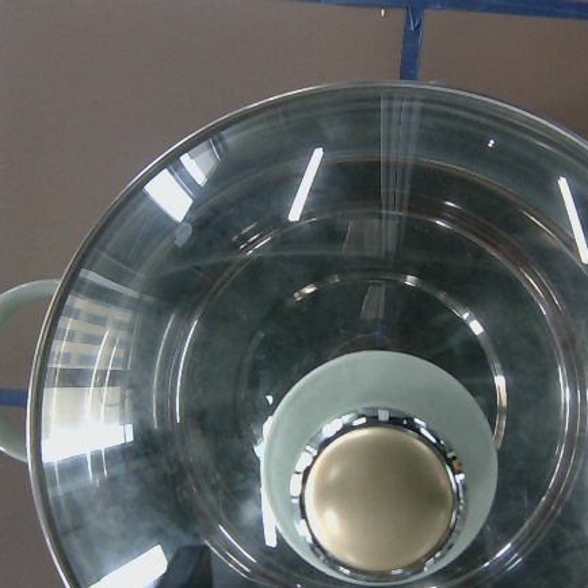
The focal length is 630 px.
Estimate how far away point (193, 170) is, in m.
0.206
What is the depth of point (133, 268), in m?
0.216
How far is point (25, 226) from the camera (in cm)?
35.1
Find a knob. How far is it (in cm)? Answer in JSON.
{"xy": [382, 503], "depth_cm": 14.8}
